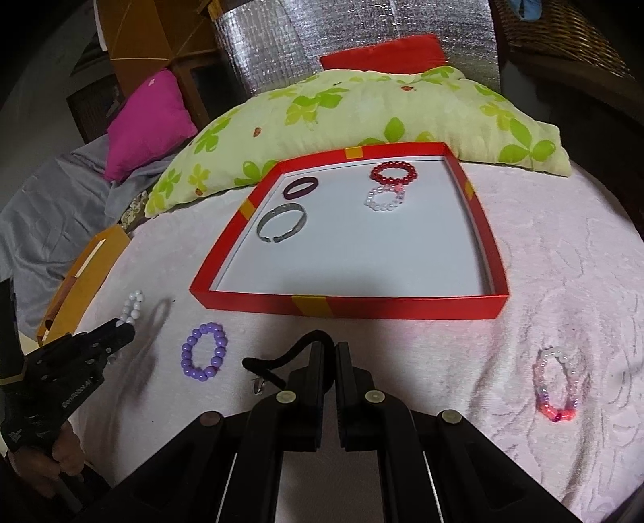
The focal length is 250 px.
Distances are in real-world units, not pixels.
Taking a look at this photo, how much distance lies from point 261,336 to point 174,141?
2.527 feet

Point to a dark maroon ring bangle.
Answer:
[301, 187]

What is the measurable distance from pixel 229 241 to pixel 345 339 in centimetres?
18.3

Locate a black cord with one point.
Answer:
[282, 357]

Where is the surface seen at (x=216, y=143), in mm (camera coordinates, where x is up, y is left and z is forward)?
(271, 211, 386)

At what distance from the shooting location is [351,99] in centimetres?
30.5

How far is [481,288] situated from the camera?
0.553 feet

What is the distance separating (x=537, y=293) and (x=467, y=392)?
11.2cm

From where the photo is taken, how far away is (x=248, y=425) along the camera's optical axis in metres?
0.065

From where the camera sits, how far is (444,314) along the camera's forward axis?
15.7 cm

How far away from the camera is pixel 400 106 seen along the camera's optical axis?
0.277m

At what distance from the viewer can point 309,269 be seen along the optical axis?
0.744 ft

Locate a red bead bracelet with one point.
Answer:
(393, 172)

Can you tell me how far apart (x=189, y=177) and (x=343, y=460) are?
0.524 meters

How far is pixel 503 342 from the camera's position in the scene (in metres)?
0.140

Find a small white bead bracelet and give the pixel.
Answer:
[385, 199]

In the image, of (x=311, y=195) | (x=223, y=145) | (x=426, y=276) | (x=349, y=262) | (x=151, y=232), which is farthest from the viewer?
(x=151, y=232)

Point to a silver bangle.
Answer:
(282, 221)

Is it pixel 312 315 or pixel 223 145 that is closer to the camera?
pixel 312 315

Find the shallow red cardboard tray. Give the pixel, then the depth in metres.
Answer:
[350,304], 0.167 metres

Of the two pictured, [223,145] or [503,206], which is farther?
[223,145]

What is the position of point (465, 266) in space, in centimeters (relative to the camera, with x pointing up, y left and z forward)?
(1.4, -11.7, 18.4)

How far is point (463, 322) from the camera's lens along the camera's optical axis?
0.521ft
